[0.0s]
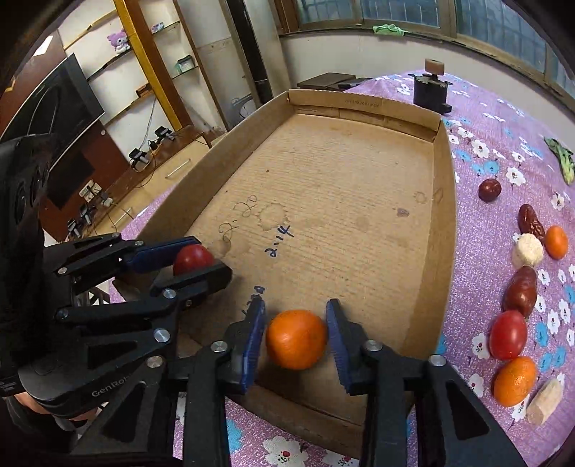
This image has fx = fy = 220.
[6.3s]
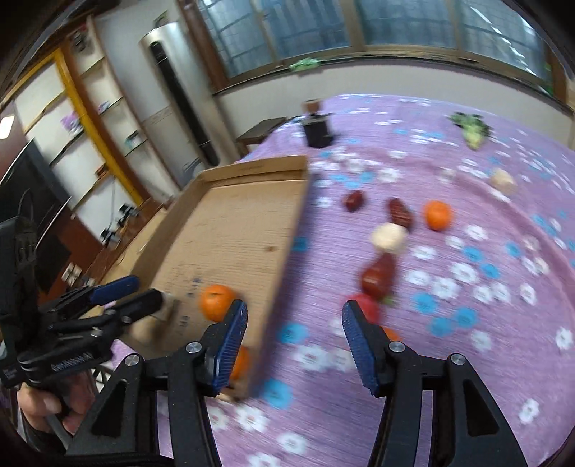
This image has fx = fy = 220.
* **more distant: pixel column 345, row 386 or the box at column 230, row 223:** The box at column 230, row 223.
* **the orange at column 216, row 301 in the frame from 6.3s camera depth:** 18.4 cm.
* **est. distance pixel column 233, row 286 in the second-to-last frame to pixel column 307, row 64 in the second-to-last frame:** 196.6 cm.
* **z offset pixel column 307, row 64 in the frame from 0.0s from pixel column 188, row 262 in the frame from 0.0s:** 122.9 cm.
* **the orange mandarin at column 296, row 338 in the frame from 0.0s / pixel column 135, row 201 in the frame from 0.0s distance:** 168.8 cm.
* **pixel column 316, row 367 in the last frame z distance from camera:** 15.6 cm.
